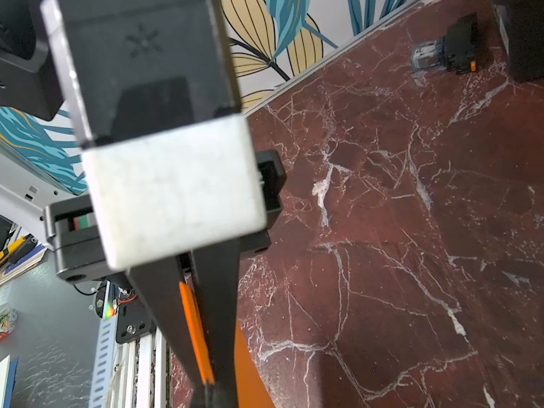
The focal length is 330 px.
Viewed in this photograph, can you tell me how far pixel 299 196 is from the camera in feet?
1.492

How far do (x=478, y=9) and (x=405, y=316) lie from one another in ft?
1.287

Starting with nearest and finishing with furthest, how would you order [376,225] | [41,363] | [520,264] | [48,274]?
[520,264] < [376,225] < [41,363] < [48,274]

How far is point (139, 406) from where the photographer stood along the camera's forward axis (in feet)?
1.245

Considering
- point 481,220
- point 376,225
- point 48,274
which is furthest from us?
point 48,274

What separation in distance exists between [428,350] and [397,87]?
314 millimetres

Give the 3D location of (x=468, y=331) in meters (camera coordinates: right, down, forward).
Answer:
(0.155, 0.098, 0.302)

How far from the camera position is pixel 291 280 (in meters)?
0.393

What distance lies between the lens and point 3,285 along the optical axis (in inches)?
27.18

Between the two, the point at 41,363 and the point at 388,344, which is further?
the point at 41,363

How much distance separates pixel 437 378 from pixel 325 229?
17.1 centimetres

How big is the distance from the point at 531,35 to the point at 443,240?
191 millimetres

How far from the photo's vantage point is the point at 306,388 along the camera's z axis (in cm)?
32.3

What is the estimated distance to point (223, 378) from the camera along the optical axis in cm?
12.2

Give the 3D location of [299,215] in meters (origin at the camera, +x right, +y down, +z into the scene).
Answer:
(0.030, 0.014, 0.437)

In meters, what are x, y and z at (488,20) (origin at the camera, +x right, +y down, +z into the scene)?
(0.259, -0.210, 0.473)

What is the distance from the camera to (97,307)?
504mm

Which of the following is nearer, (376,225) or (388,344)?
(388,344)

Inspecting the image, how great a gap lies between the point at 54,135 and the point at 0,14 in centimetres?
60.3

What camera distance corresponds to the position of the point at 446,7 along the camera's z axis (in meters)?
0.521

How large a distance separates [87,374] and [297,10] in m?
0.652

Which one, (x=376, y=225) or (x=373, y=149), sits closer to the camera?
(x=376, y=225)

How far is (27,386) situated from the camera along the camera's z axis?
476 mm
